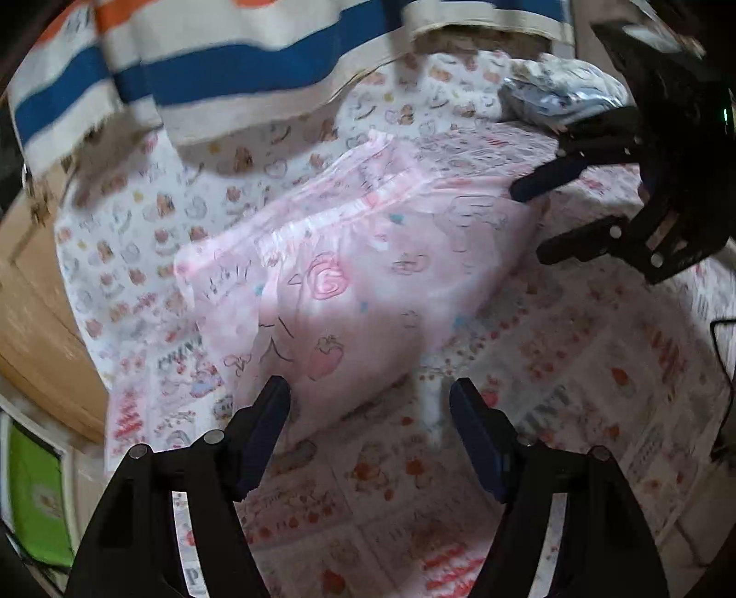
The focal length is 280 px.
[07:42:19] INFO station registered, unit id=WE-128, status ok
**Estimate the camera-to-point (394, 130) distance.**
Roughly 379 millimeters

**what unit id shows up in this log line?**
WE-128

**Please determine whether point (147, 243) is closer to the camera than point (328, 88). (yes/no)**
No

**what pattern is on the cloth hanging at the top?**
wide stripes

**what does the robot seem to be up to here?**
handling or folding a piece of fabric

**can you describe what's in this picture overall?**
a pale pink piece of clothing or fabric with little drawings on it is lying on a surface covered in printed cloth. dark gripper fingers reach in from the bottom and another dark gripper is on the right. a striped cloth hangs along the top, and there's something wooden and something green over on the left.

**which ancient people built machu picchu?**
the inca

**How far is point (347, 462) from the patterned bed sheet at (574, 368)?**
Roughly 122 millimeters

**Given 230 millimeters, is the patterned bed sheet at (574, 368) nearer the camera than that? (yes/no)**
Yes

